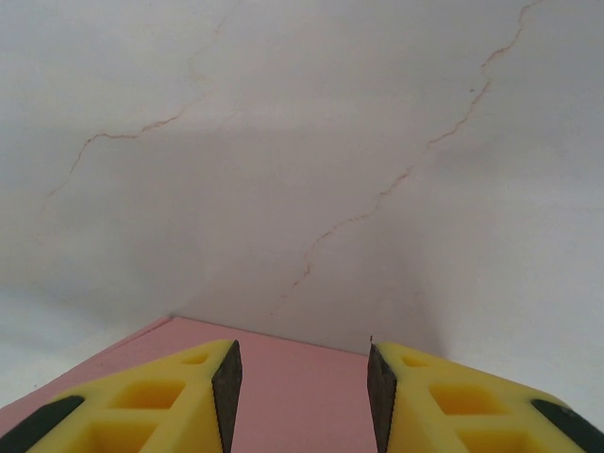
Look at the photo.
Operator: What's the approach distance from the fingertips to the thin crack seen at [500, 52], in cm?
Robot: 8.7
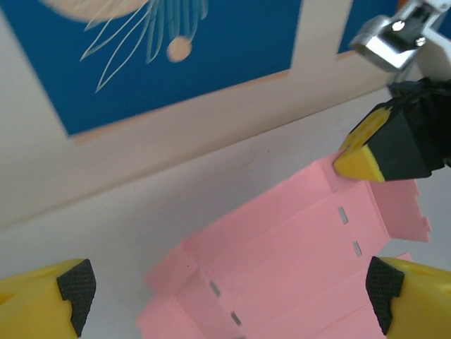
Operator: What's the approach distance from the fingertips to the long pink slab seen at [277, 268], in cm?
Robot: 13.5
